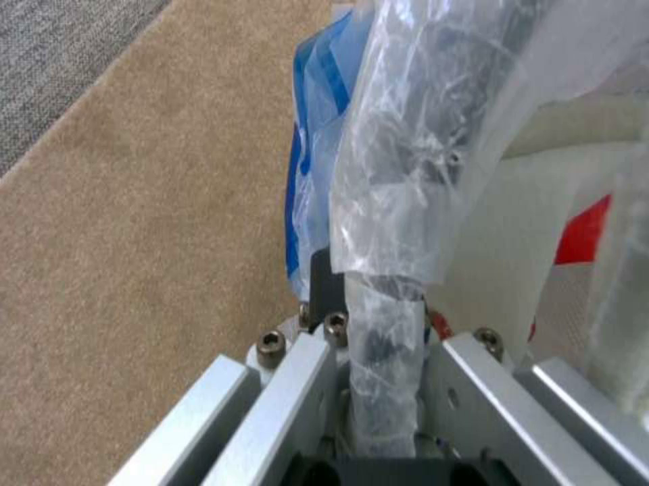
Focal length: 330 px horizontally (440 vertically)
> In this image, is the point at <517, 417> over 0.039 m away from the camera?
Yes
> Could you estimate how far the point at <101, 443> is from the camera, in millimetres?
321
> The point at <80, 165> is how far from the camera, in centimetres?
38.0
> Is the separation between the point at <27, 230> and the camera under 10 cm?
No
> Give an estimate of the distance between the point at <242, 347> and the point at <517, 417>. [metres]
0.357
